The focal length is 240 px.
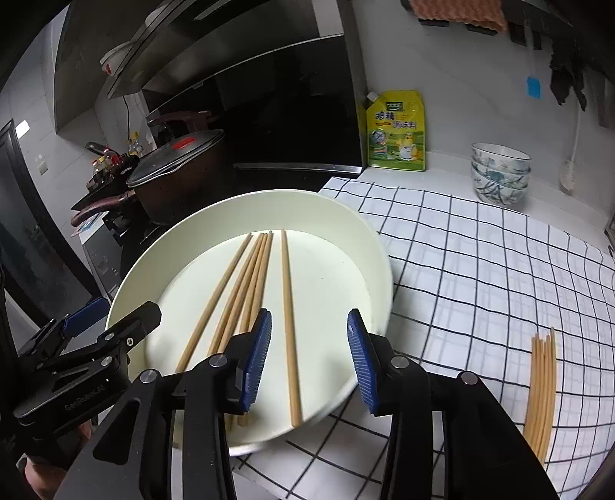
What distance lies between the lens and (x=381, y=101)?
0.386 m

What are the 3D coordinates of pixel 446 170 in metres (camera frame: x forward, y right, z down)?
(0.412, 0.291, -0.195)

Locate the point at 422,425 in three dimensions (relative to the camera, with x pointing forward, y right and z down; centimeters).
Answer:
(4.7, 3.1, 4.4)

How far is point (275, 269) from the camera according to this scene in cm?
26.4

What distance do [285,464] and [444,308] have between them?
0.689ft

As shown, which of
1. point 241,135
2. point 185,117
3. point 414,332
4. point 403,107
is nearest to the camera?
point 414,332

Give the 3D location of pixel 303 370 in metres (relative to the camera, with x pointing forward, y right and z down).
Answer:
(0.179, -0.004, 0.088)

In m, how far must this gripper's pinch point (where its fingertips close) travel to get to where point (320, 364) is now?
0.070

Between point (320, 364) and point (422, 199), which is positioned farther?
point (422, 199)

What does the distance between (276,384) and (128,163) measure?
562 mm

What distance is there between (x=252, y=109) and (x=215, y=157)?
0.262 metres

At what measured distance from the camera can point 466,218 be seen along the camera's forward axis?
0.959 ft

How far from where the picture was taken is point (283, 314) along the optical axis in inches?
8.68

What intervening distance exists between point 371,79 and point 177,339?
558 millimetres

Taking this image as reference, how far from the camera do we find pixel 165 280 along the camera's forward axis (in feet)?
0.906

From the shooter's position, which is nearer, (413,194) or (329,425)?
(329,425)

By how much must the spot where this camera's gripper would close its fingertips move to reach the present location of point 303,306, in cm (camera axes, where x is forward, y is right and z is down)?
(9.4, -0.6, 0.6)

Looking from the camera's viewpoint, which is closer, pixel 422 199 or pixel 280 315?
pixel 280 315

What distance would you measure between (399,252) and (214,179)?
286 millimetres

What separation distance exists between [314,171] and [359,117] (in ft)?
0.541

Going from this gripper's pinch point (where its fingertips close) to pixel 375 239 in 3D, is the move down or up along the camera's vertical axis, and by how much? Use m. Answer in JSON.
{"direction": "up", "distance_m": 0.055}

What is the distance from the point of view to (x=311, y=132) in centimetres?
45.2

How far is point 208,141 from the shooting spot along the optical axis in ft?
0.961

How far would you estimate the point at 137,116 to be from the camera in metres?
0.800

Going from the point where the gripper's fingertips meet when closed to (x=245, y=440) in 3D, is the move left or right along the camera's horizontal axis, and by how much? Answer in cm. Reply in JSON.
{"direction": "left", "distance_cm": 4.9}

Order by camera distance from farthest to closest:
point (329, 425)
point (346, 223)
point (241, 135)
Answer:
point (241, 135) → point (346, 223) → point (329, 425)

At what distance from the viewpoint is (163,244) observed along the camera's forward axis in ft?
0.877
